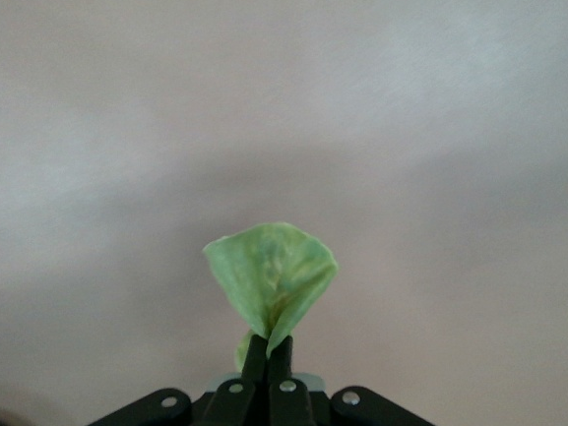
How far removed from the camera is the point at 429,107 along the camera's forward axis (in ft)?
1.022

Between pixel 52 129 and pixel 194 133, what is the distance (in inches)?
5.12

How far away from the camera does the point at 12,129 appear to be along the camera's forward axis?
0.350m

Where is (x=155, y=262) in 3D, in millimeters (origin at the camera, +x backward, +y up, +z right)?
(-365, -47, -122)

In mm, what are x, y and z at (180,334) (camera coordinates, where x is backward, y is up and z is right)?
(-379, -121, -102)

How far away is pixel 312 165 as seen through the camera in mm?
331

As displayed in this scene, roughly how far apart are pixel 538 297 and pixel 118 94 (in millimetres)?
417

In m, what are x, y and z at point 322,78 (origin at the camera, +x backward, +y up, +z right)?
(-0.315, 0.112, 0.032)

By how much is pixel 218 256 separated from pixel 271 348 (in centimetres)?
4.1

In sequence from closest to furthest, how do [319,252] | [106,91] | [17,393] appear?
1. [319,252]
2. [106,91]
3. [17,393]

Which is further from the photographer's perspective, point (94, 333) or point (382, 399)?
point (94, 333)

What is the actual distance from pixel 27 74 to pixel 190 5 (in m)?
0.158

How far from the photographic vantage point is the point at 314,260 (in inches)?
5.89

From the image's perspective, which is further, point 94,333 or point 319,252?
point 94,333

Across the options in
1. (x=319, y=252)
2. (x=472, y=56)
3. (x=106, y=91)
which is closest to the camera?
(x=319, y=252)

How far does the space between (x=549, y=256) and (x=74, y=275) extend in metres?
0.444

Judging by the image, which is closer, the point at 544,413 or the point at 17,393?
the point at 544,413

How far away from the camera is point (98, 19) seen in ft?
1.056

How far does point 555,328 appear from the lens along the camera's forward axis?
0.342m

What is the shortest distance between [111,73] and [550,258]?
41.7cm

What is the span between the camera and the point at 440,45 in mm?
301

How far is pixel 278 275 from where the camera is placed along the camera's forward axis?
0.489 feet

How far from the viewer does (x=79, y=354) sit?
15.55 inches
